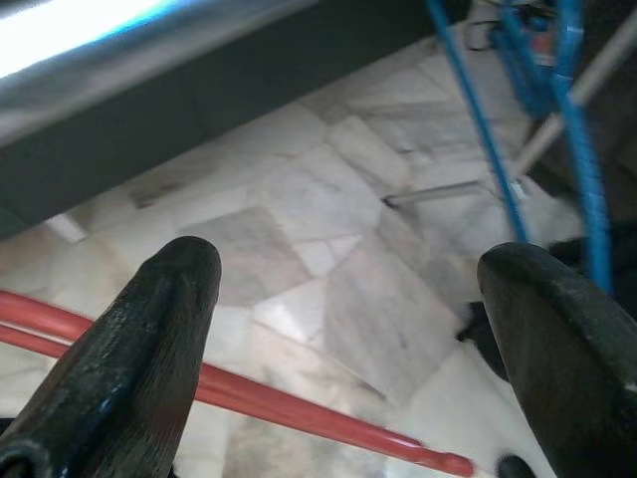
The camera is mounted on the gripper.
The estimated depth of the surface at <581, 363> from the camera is 2.5 inches.
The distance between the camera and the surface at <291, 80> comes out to 33.3 inches.
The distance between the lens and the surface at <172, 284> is 2.9 inches.
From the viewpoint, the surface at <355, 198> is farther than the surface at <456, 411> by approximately 8.2 inches.
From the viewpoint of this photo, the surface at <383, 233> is 38.3 inches away.
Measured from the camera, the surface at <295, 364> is 33.4 inches away.
